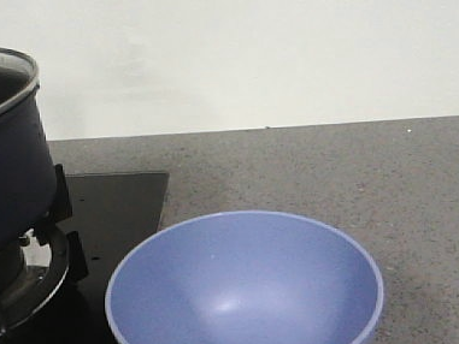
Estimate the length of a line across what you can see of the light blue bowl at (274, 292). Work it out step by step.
Real size ≈ 14.7 cm
Opposite edges: (111, 278), (370, 340)
Size in the image = √((370 - 111)² + (340 - 278)²) = 266 px
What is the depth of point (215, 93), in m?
0.65
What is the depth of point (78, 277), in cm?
46.2
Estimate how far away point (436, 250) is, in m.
0.45
